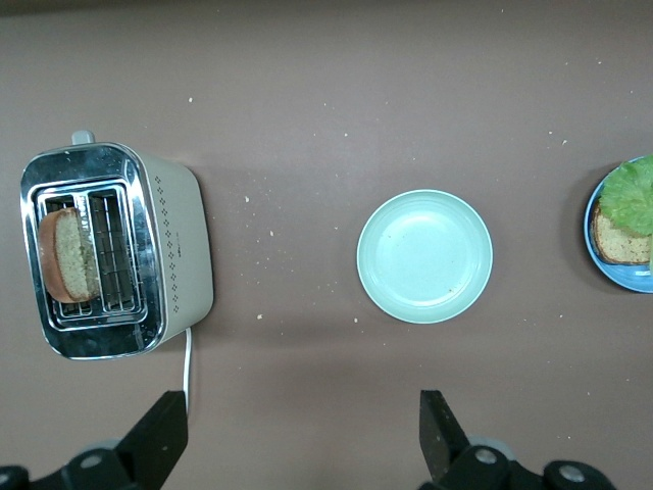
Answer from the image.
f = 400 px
Seen from the camera, the surface at (487, 29) lies at a depth of 22.8 inches.
The distance from the camera to the surface at (524, 200) is 23.3 inches.
In this image, the depth of the surface at (148, 167) is roughly 18.1 inches.
The estimated depth of the surface at (417, 146) from the camera is 23.4 inches.
The z-distance from the camera to the surface at (470, 184) is 23.4 inches.
In this image, the depth of the surface at (132, 375) is roughly 25.3 inches.
In this image, the depth of the surface at (81, 384) is roughly 25.6 inches.
